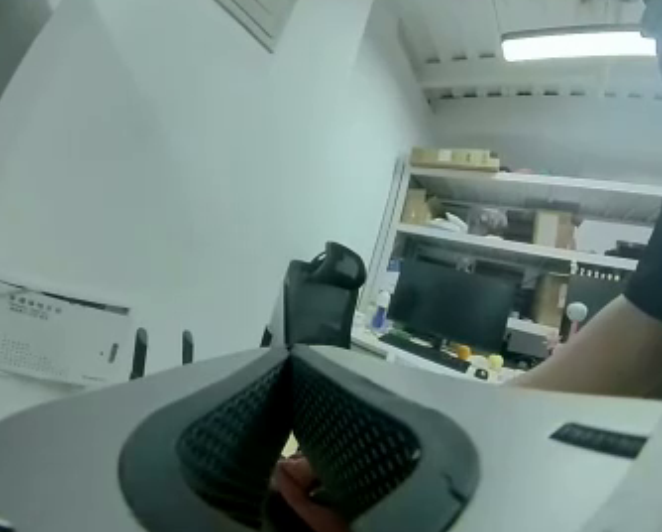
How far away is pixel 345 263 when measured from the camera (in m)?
1.26

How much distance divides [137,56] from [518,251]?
6.474 ft

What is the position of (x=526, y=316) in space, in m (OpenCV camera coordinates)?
(1.251, 0.367, 1.837)

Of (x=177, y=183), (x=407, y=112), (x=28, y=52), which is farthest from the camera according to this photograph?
(x=407, y=112)

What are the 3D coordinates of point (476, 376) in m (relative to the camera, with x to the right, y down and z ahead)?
(0.625, 0.489, 1.269)

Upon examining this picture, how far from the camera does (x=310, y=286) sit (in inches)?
44.97

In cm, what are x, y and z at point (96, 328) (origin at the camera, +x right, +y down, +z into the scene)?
(-48.5, 15.8, 53.3)

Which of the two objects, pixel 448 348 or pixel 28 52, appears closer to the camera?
pixel 28 52

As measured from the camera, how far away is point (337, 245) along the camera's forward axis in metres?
1.19

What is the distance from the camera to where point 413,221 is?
2.02m

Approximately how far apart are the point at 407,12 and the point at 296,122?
1690 mm

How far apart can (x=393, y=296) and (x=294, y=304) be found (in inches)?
31.39

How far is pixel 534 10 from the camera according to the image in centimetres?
133.3

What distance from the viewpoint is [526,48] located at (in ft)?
4.11

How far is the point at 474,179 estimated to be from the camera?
1.83 metres

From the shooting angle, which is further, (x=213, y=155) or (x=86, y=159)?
(x=213, y=155)

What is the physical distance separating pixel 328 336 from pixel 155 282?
0.77 m

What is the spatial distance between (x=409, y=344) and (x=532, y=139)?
203.0 cm

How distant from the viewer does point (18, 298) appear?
1.319 feet

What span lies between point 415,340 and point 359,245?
64.2 cm

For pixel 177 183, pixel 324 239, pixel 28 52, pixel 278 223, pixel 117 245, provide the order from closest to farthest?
pixel 28 52 < pixel 117 245 < pixel 177 183 < pixel 278 223 < pixel 324 239

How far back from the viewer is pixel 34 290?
42.5 cm

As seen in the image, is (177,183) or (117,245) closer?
(117,245)
